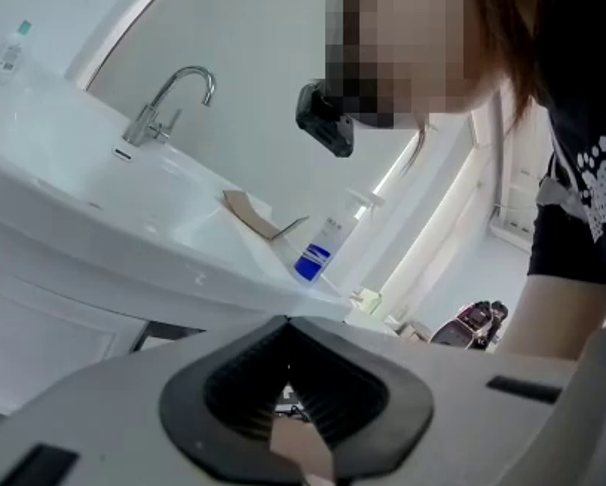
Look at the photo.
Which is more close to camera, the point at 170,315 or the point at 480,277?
The point at 170,315
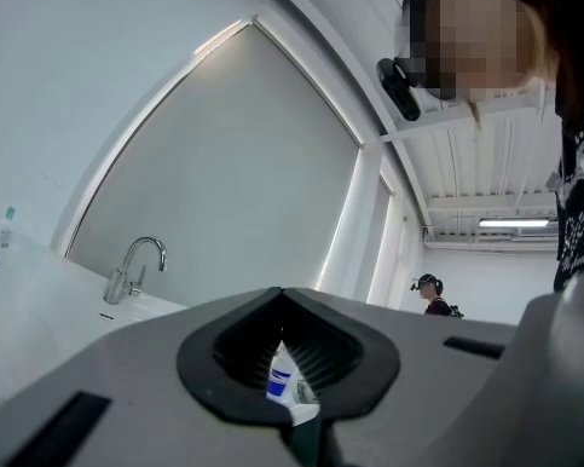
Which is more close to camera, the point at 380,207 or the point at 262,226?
The point at 262,226
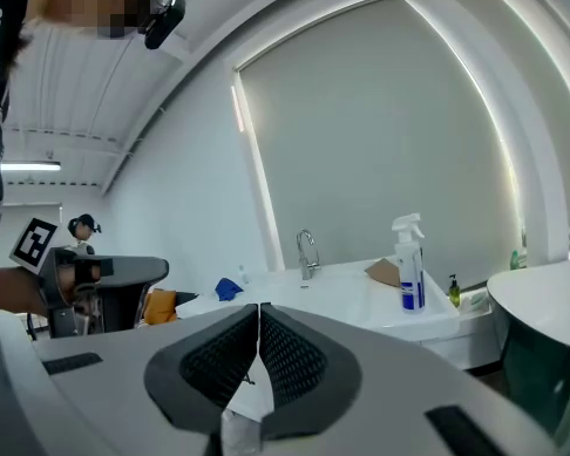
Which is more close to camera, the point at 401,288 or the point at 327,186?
The point at 401,288
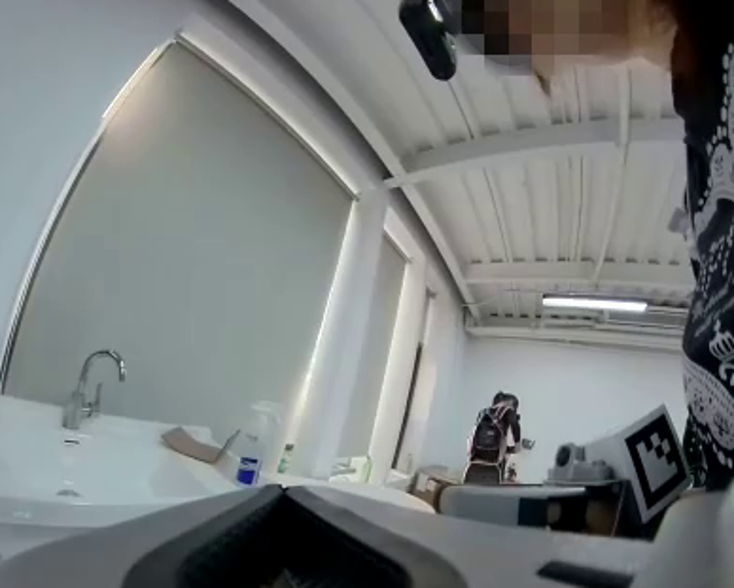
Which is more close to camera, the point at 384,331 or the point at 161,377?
The point at 161,377
